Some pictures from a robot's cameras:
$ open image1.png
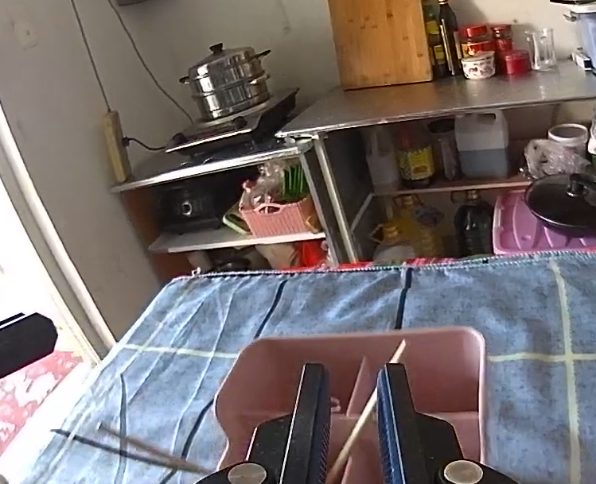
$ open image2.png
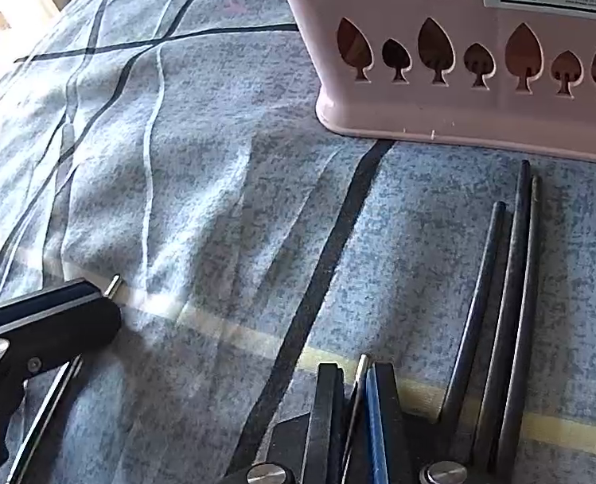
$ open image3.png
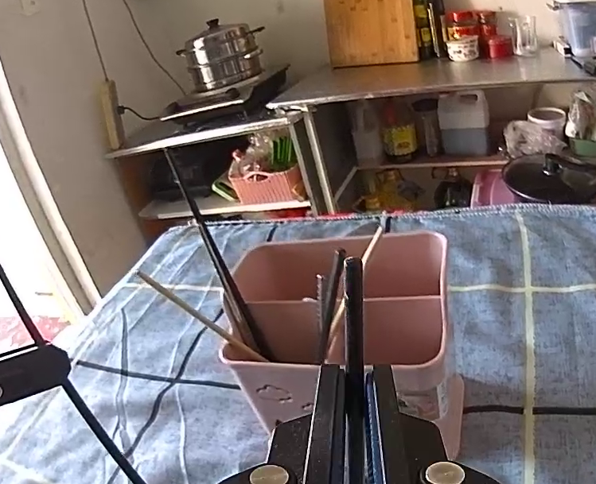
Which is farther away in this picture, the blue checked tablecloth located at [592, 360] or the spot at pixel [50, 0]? the spot at pixel [50, 0]
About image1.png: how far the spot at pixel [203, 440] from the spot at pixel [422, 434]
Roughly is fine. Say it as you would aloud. thirty-eight centimetres
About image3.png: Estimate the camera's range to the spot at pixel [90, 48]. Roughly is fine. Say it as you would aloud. one hundred forty-eight centimetres
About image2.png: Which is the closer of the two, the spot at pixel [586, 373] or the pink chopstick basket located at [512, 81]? the spot at pixel [586, 373]
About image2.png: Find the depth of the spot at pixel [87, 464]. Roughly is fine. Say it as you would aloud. fourteen centimetres
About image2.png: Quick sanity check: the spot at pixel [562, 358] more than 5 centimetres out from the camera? yes
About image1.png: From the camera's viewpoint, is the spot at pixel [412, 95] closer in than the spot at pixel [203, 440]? no
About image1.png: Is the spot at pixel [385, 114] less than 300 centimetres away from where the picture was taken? yes
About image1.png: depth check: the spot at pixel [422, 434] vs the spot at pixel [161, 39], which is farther the spot at pixel [161, 39]
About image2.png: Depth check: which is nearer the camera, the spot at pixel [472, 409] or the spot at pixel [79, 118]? the spot at pixel [472, 409]
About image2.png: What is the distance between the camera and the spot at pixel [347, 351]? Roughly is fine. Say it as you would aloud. thirteen centimetres
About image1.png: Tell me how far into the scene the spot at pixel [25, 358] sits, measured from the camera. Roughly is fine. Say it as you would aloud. seventeen centimetres
